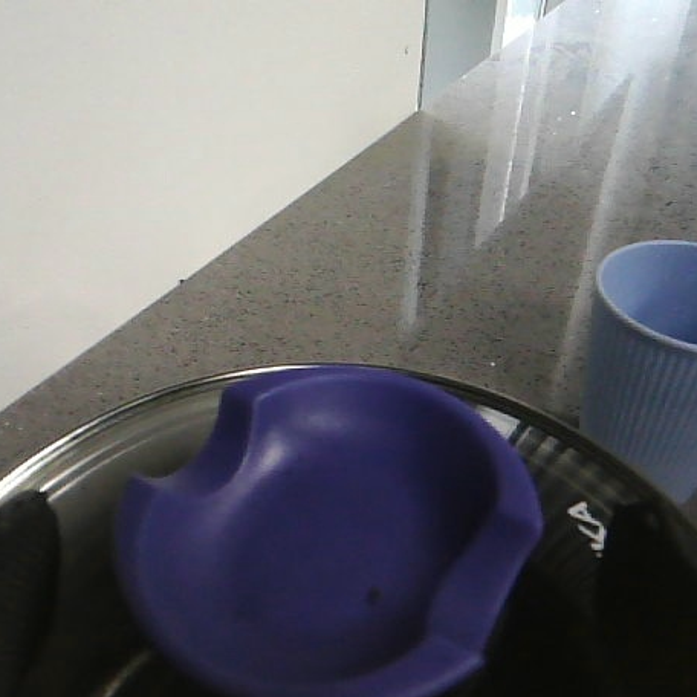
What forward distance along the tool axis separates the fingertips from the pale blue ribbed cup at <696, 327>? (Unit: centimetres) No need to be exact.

23 centimetres

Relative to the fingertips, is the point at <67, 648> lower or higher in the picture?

lower

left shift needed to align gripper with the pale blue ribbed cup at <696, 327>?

no

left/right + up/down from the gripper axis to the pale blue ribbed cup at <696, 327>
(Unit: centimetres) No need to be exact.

right by 17 centimetres, down by 5 centimetres

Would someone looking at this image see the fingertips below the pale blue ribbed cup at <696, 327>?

yes

